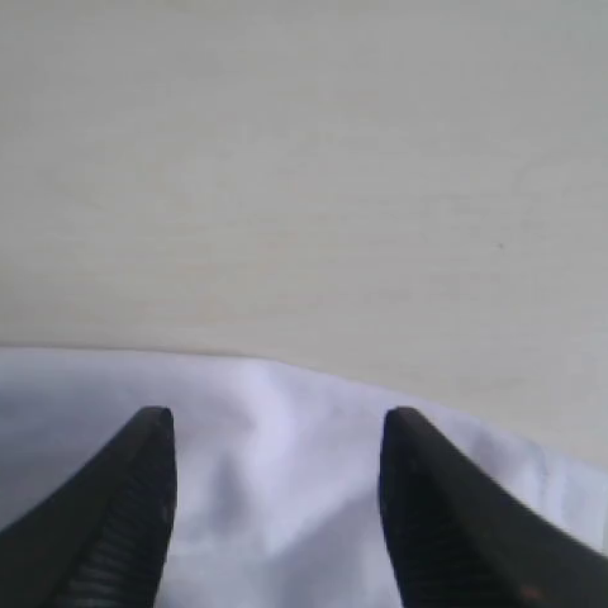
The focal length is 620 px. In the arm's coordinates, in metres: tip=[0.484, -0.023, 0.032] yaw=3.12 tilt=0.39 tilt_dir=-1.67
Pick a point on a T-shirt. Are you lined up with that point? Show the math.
T-shirt: at (278, 495)
Going straight down, the gripper lands at: (262, 400)
Gap right in the image ≈ 0.005 m
Gap up in the image ≈ -0.026 m
Image right, in the arm's axes = (cos(yaw), sin(yaw)) = (cos(3.12), sin(3.12)) = (-1.000, 0.022)
Image up, in the arm's axes = (-sin(yaw), cos(yaw)) = (-0.022, -1.000)
Move = gap right × image right + gap up × image up = 0.005 × (-1.000, 0.022) + (-0.026) × (-0.022, -1.000) = (-0.004, 0.026) m
Target = tip + move = (0.484, -0.023) + (-0.004, 0.026) = (0.480, 0.003) m
Length of the move = √((-0.004)² + 0.026²) = 0.026 m
Lined up (within 0.02 m)? 0.026 ≥ 0.02, so no
